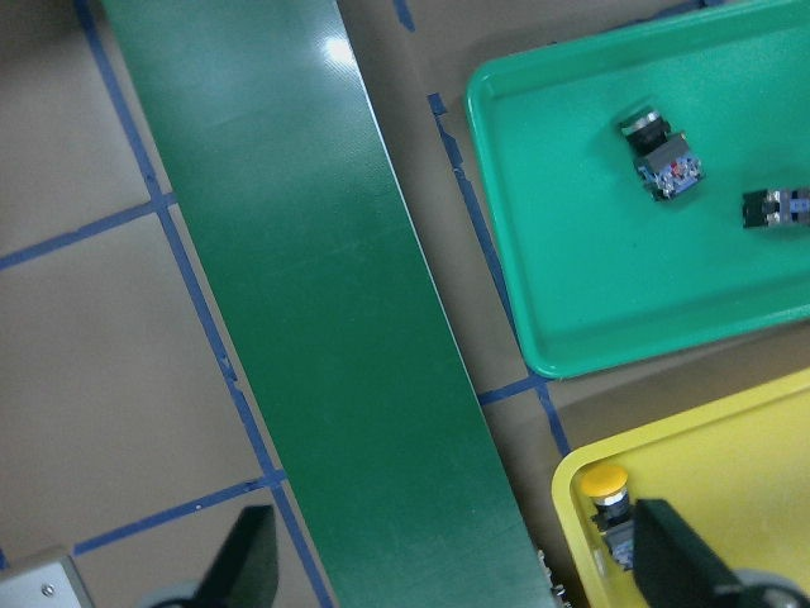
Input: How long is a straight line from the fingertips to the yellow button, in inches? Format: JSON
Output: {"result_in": 13.9}
